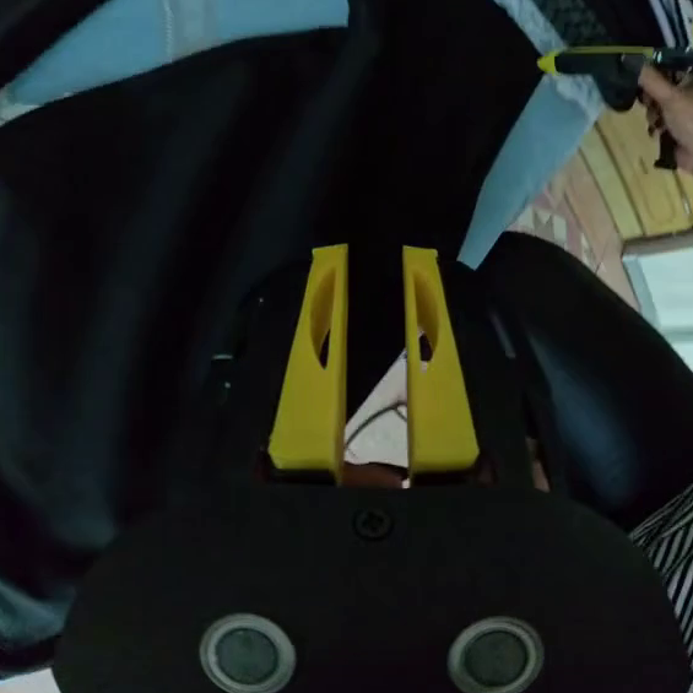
Question: Could you estimate how far the surface at [340, 36] is from the camera? I need it in cm.
Answer: 23.5 cm.

Question: What is the depth value of the surface at [163, 220]? I need it in cm.
Answer: 20.2 cm.

Question: depth from camera for the surface at [427, 107]
I need it in cm.
Answer: 26.6 cm.

Question: What's the z-distance of the surface at [307, 104] from the camera? I need it in cm.
Answer: 22.8 cm.

Question: Of the two, the surface at [415, 140] and the surface at [498, 454], which is closest to the camera?
Answer: The surface at [498, 454].

Question: Not the pixel distance, the real one: how far is the surface at [498, 454] from the surface at [427, 107]? I need it in cm.
Answer: 31.9 cm.

Question: How far back from the lens is the surface at [482, 140]? I need it in cm.
Answer: 29.3 cm.

